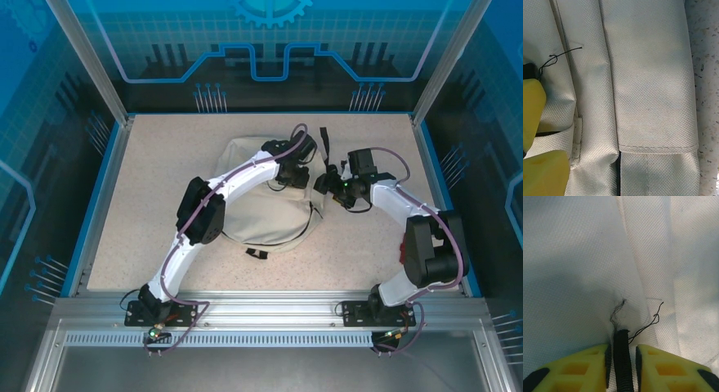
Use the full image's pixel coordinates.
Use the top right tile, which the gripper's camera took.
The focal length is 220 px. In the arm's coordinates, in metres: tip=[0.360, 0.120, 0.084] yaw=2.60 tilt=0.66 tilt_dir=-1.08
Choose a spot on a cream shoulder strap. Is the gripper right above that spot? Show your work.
Cream shoulder strap: pixel (650, 99)
Going straight down, the gripper lands at: (677, 133)
Gap right in the picture ≈ -0.015 m
Gap up in the picture ≈ 0.019 m
Picture right, in the arm's axes = (cos(yaw), sin(yaw)) = (cos(2.60), sin(2.60)) = (-0.857, 0.516)
Picture up, in the arm's axes = (-sin(yaw), cos(yaw)) = (-0.516, -0.857)
Move = gap right × picture right + gap up × picture up = -0.015 × (-0.857, 0.516) + 0.019 × (-0.516, -0.857) = (0.003, -0.024) m
Goal = tip + move = (0.360, 0.120) + (0.003, -0.024) = (0.363, 0.096) m
Distance to move = √(0.003² + (-0.024)²) = 0.024 m
Lined up (within 0.02 m)? 0.024 ≥ 0.02, so no
